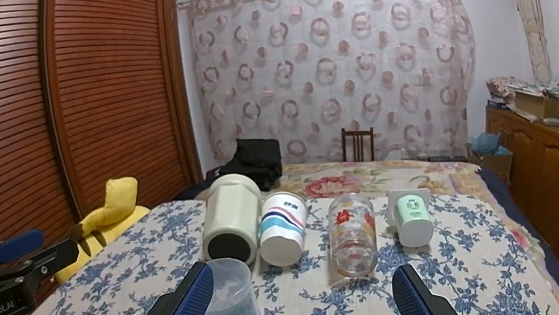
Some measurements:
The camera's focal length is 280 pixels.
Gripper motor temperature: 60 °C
- Give me the width of the striped paper cup seen at 282,229, please. (in centimetres) Roughly is fine. Number only.
= 6
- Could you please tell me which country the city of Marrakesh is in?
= Morocco
- Looking at this picture, how long is the striped paper cup seen at 282,229? (in centimetres) Roughly is fine. Number only.
= 10
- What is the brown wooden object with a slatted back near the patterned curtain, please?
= A wooden chair
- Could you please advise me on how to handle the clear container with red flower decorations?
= Grip it gently but securely around its sides, as it may be breakable.
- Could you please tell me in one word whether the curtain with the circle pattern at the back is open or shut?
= Shut
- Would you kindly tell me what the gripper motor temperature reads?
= 60 °C
